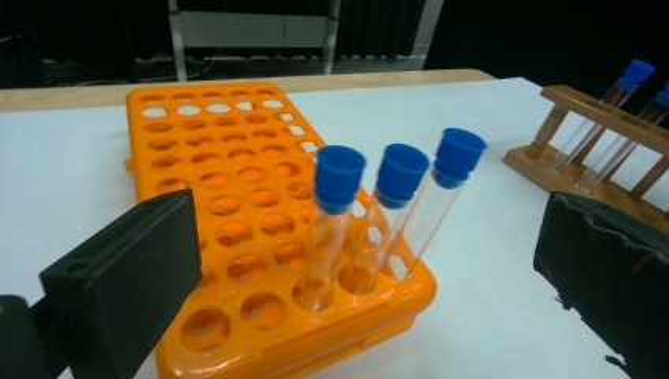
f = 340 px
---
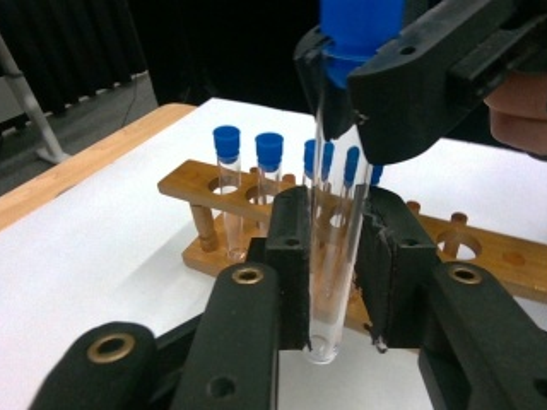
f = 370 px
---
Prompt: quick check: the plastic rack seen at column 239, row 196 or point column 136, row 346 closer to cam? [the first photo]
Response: point column 136, row 346

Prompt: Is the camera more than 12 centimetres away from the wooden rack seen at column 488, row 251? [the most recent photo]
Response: Yes.

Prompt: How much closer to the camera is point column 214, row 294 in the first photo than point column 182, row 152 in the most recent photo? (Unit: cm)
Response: 32.1

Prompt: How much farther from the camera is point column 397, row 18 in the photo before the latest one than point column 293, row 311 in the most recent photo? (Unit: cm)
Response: 232.9

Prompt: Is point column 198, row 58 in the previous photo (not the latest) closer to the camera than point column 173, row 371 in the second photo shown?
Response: No.

